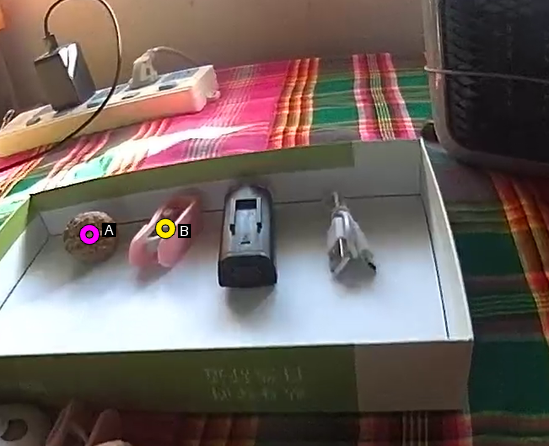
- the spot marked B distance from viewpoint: 276 mm.
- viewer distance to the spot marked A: 274 mm.
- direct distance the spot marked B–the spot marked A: 43 mm.
